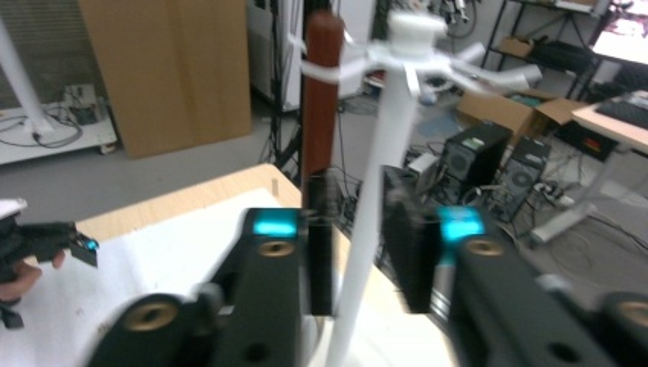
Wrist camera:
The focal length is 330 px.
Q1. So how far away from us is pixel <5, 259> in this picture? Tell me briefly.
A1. Depth: 1.2ft.

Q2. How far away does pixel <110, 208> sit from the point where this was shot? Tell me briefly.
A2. It's 5.0ft away.

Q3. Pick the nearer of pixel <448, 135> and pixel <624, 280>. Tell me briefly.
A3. Pixel <624, 280> is closer.

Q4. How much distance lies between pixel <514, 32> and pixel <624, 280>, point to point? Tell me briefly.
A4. Around 6.8ft.

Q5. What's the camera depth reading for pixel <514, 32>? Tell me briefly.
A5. Roughly 8.8ft.

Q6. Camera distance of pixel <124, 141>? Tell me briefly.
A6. Around 5.8ft.

